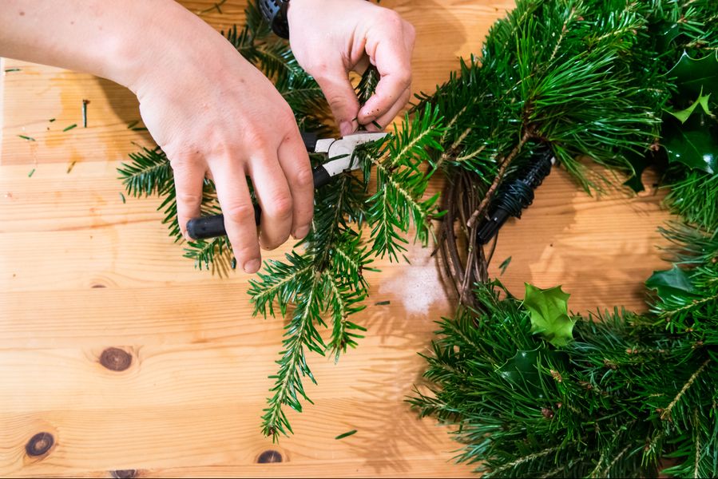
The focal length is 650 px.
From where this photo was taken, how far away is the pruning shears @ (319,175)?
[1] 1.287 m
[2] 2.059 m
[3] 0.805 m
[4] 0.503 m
[4]
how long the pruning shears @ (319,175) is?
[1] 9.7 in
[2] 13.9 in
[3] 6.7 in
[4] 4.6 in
[3]
